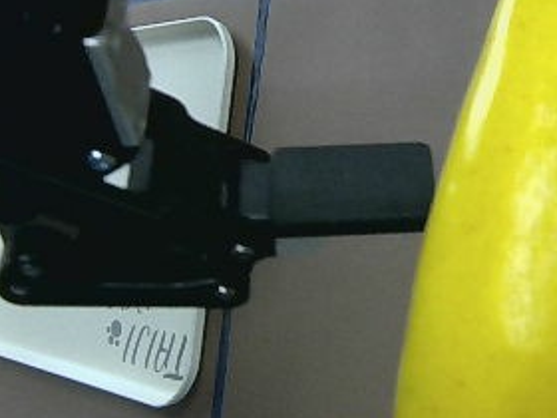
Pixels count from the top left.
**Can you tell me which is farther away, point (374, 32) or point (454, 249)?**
point (374, 32)

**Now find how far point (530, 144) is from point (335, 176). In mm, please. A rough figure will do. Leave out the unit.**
123

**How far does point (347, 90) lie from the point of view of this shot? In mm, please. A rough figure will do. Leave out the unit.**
552

